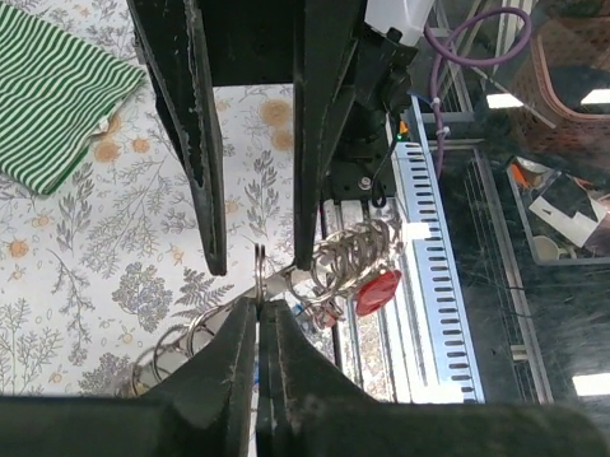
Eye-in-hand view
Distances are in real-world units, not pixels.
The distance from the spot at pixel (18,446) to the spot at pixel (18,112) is 631 mm.
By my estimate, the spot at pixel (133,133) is 567 mm from the camera.
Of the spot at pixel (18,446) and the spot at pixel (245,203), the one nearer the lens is the spot at pixel (18,446).
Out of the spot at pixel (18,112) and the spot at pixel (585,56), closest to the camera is the spot at pixel (18,112).
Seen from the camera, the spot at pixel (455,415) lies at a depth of 33 mm.
